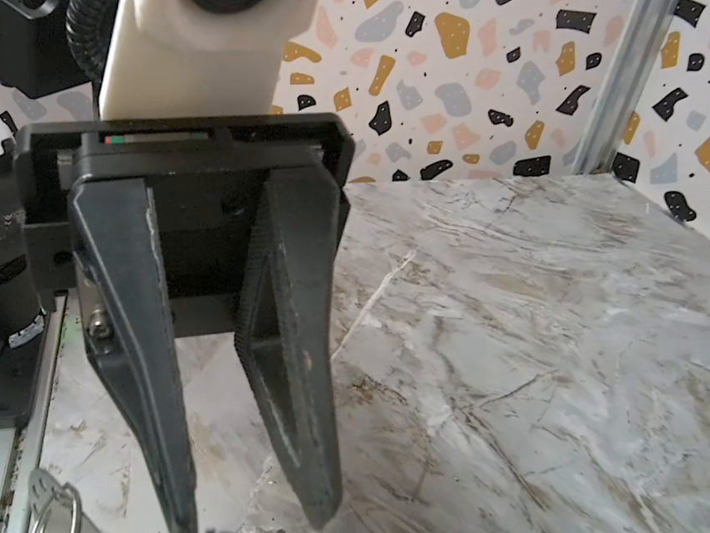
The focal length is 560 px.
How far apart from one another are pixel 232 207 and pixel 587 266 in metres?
0.575

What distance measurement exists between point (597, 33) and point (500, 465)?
0.610m

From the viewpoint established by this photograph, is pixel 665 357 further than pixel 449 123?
No

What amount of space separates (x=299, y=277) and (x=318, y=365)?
2.2 centimetres

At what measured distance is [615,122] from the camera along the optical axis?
88.6 centimetres

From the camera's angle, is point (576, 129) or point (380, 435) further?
point (576, 129)

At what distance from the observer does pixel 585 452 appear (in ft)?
1.500

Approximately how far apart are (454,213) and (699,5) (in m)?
0.369

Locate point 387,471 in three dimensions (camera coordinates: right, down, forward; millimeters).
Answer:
(17, 130, 404)

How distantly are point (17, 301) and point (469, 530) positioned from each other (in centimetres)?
35.6

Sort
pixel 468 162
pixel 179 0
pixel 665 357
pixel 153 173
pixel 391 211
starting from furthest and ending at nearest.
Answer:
pixel 468 162 → pixel 391 211 → pixel 665 357 → pixel 153 173 → pixel 179 0

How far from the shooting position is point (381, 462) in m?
0.410

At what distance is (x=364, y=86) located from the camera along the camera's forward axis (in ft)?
2.505

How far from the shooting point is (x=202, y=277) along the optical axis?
18.0 cm

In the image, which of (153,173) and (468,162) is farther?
(468,162)

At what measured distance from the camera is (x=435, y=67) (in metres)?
0.783

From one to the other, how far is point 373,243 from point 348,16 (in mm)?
279

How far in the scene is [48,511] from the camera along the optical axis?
31.8cm

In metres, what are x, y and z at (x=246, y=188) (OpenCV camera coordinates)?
(-0.032, -0.021, 0.159)

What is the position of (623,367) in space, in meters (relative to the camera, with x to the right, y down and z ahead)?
(0.212, 0.077, 0.545)

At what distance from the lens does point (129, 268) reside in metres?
0.127

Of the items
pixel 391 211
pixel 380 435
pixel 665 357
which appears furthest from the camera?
pixel 391 211

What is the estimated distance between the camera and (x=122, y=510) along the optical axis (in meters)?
0.331
